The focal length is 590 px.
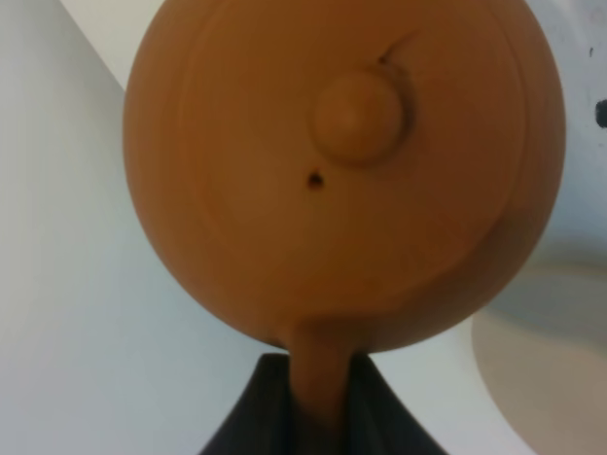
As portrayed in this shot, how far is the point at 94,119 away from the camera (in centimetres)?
41.1

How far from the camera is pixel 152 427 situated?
393 millimetres

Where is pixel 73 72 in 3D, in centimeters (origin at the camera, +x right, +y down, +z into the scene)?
(-15.9, -10.7, 41.2)

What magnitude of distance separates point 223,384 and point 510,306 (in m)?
0.237

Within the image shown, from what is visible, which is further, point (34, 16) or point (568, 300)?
point (34, 16)

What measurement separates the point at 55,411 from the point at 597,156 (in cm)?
33.3

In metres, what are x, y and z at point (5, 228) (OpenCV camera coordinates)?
(-0.186, 0.001, 0.372)

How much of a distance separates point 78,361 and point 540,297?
28.1cm

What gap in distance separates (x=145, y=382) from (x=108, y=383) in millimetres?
24

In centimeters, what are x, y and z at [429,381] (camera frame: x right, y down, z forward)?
(6.9, 8.5, 32.9)

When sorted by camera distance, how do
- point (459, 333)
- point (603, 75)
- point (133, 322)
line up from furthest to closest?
point (133, 322)
point (459, 333)
point (603, 75)

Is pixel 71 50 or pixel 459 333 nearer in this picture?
pixel 459 333

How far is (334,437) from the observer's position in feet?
0.316

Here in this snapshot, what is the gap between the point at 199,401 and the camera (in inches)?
16.10

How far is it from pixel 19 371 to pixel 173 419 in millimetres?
102

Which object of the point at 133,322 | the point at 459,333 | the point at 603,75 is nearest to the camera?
the point at 603,75

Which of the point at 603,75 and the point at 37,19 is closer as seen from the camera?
the point at 603,75

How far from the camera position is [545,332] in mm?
236

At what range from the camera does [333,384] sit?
9.6 centimetres

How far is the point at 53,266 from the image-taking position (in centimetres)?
37.8

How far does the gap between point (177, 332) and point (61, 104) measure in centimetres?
17.4

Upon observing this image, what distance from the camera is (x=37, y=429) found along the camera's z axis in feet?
1.191

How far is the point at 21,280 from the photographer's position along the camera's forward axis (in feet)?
1.211
